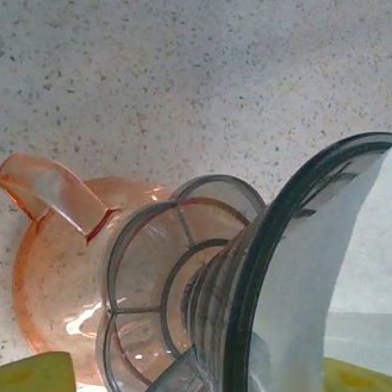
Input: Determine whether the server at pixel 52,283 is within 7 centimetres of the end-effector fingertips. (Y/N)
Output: N
